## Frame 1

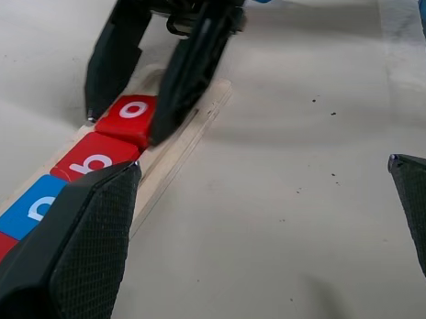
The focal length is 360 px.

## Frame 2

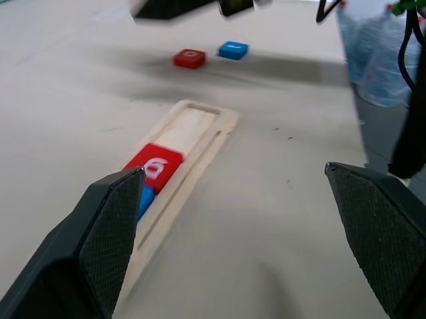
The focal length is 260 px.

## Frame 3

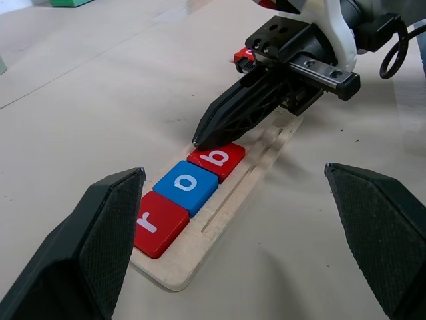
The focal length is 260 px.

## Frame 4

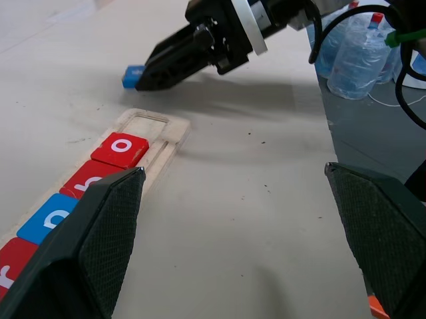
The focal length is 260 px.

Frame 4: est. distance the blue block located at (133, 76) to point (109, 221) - 0.191 m
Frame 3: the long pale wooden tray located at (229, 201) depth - 0.159 m
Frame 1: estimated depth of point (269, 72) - 0.229 m
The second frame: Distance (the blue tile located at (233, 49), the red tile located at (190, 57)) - 0.055 m
